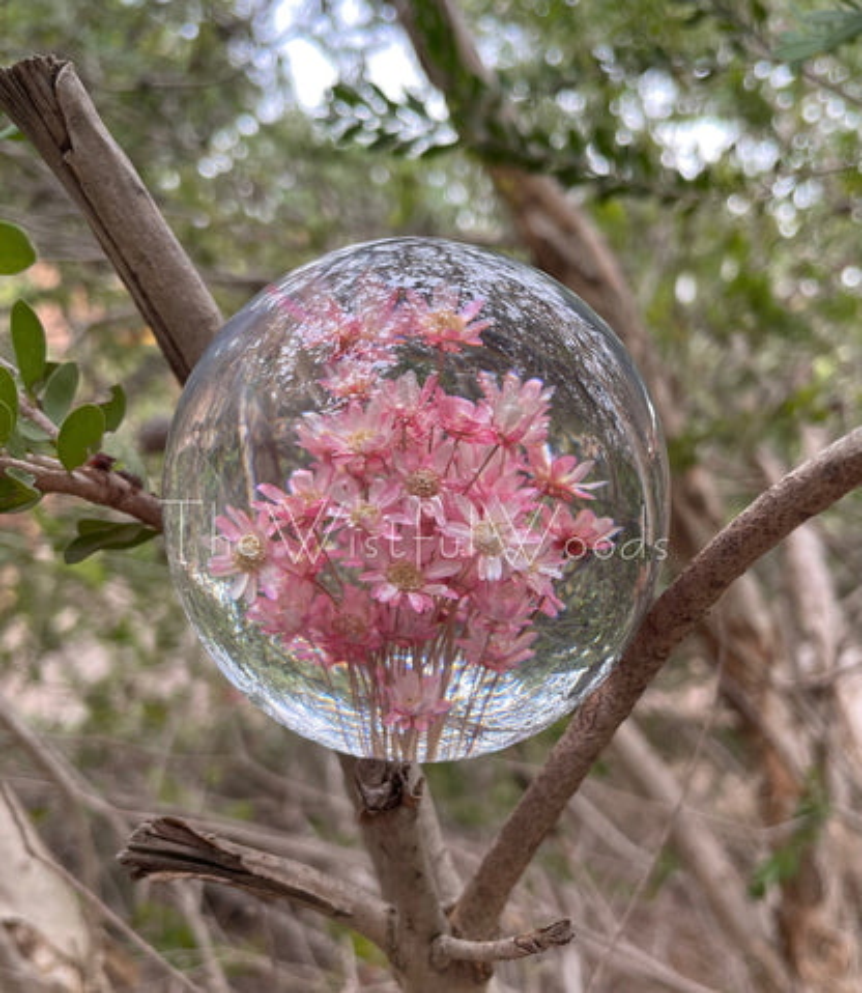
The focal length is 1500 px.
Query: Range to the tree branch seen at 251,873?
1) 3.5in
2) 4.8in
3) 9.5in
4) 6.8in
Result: 3
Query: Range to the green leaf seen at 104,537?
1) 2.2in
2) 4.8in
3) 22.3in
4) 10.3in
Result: 4
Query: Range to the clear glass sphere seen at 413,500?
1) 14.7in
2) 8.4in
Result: 2
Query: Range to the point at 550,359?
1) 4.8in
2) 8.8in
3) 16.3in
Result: 2
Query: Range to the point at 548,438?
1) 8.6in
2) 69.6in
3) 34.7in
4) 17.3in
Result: 1
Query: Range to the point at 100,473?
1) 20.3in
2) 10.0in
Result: 2
